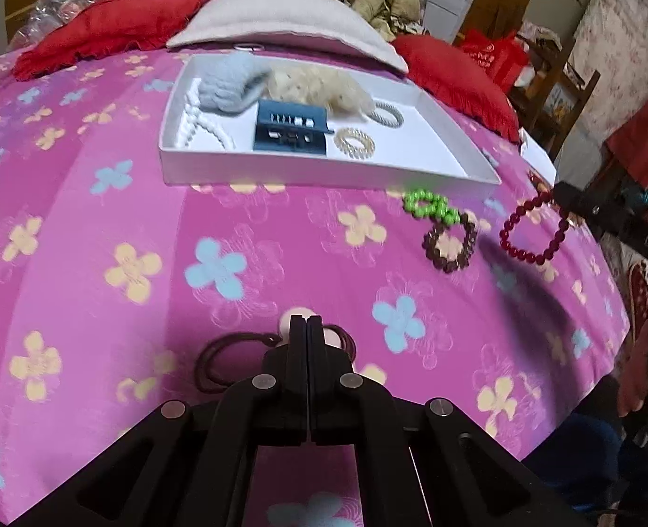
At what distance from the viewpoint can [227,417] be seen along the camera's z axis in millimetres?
62

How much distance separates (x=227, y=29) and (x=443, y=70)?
1.410ft

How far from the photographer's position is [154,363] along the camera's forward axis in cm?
12.4

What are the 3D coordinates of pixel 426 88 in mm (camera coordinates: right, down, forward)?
(210, -342, 472)

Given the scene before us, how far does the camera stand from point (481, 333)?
0.196 meters

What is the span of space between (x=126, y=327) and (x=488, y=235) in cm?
31.7

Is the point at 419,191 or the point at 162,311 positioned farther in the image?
the point at 419,191

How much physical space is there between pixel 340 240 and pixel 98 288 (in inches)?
6.39

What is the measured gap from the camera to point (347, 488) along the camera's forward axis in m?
0.118

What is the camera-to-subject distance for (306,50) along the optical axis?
0.430 m

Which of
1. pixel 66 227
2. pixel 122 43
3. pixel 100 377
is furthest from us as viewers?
pixel 122 43

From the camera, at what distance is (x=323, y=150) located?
238 millimetres

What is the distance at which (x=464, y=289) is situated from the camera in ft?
0.703

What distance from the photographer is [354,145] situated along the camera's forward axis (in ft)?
0.886

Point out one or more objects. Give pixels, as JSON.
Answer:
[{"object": "green bead bracelet", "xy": [430, 207]}, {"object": "pale pink bobble", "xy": [295, 320]}, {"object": "brown bead bracelet", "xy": [449, 245]}]

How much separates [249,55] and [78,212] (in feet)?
0.725

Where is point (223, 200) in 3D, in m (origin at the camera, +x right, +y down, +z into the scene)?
(-0.070, -0.044, 0.191)

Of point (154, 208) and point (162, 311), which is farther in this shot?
point (154, 208)
